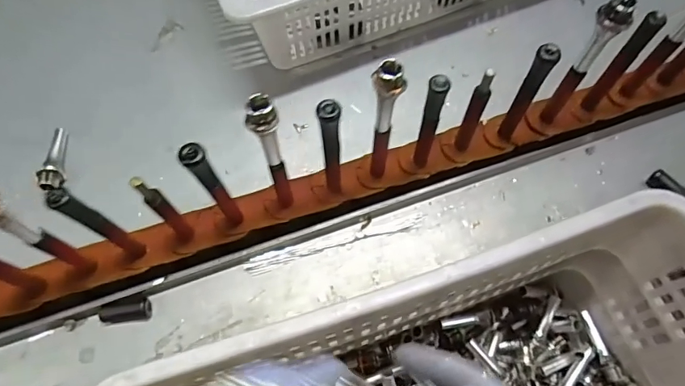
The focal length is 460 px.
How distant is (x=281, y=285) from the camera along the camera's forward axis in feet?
1.564

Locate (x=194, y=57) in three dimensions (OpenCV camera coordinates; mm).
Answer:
(-206, -188, 636)

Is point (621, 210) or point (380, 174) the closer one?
point (621, 210)

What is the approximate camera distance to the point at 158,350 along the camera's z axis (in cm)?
45.5

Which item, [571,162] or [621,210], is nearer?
[621,210]

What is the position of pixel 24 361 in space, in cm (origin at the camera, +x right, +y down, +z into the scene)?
(-31.5, 16.7, 45.6)

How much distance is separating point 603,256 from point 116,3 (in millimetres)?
736

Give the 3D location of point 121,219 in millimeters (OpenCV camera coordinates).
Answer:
(-262, 31, 545)

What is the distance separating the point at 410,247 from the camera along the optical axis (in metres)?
0.489

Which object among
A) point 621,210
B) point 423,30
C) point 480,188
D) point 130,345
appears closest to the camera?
point 621,210

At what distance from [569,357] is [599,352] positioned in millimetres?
35

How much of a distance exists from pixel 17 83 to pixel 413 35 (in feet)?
1.805

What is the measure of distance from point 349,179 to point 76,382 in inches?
13.24

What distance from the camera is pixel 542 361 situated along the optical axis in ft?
1.858

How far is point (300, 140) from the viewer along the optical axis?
56.9cm

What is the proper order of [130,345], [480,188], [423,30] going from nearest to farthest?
1. [130,345]
2. [480,188]
3. [423,30]

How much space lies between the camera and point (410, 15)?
2.045 feet

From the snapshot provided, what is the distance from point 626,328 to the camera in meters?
0.523

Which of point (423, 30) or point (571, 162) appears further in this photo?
point (423, 30)

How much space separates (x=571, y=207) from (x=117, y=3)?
0.680 meters

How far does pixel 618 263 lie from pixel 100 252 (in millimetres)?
544

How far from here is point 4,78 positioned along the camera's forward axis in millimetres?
635

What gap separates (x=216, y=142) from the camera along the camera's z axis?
22.41 inches
